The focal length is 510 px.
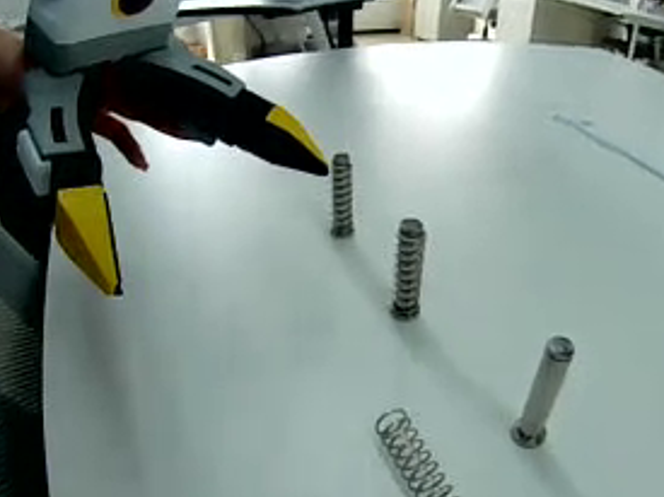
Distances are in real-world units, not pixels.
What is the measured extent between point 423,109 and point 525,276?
338mm

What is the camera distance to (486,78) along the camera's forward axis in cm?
74.0

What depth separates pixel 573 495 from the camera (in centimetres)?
18.2

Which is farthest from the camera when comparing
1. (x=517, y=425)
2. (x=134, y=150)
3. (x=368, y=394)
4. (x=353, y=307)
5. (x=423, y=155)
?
(x=423, y=155)

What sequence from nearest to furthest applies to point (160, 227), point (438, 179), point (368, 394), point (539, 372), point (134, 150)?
1. point (539, 372)
2. point (368, 394)
3. point (134, 150)
4. point (160, 227)
5. point (438, 179)

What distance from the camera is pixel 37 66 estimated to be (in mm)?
228

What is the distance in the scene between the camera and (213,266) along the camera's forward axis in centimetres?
33.4

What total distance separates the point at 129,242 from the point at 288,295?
0.147 m

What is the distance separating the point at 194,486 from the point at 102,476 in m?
0.047

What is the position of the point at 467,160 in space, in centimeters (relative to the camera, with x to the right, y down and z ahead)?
(12.5, -8.6, 46.9)

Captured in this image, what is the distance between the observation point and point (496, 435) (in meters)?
0.214

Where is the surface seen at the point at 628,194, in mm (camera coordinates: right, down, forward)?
(273, -60, 420)

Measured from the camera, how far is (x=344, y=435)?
0.219 meters

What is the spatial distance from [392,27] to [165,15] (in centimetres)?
449.4

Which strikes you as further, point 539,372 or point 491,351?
point 491,351

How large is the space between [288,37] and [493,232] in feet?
7.995

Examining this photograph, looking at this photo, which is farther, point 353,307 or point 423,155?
point 423,155

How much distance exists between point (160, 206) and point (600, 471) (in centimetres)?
37.1

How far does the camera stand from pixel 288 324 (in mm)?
284

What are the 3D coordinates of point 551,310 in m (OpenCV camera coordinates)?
(0.132, 0.035, 0.286)

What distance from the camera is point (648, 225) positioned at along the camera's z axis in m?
0.372

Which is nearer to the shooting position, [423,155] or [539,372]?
[539,372]

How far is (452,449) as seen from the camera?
20.9cm
